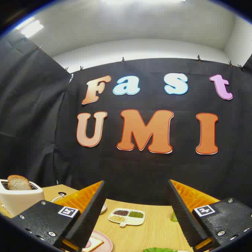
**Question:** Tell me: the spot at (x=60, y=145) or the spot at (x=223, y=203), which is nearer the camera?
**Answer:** the spot at (x=223, y=203)

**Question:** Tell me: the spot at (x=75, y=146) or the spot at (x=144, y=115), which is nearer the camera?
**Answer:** the spot at (x=144, y=115)

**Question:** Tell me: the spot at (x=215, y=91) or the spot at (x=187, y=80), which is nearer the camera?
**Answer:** the spot at (x=215, y=91)

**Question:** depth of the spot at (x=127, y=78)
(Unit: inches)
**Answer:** roughly 41.4 inches

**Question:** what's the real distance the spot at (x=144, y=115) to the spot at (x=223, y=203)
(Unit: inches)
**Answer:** roughly 32.7 inches

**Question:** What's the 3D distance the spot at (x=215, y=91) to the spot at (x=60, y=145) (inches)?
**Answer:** roughly 59.4 inches

